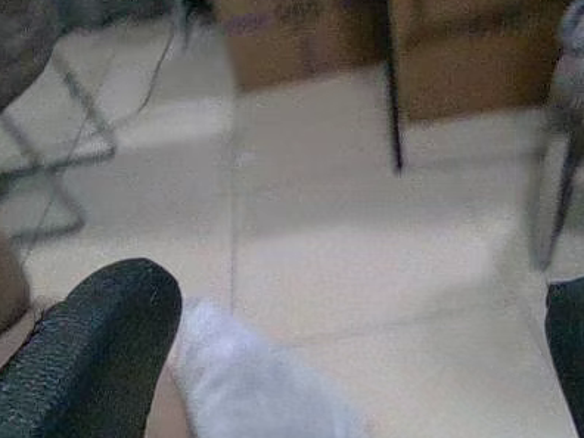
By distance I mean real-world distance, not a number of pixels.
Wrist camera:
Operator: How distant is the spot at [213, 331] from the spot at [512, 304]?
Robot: 63.2 centimetres
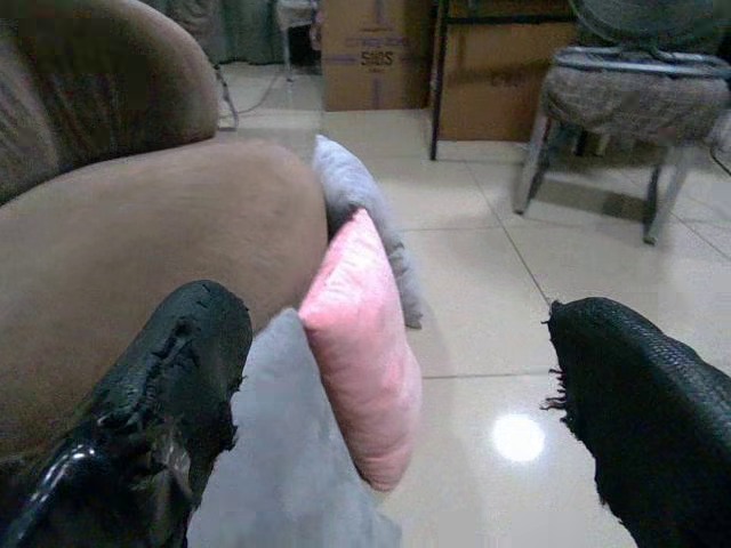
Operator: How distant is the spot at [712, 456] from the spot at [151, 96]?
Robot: 99.2 centimetres
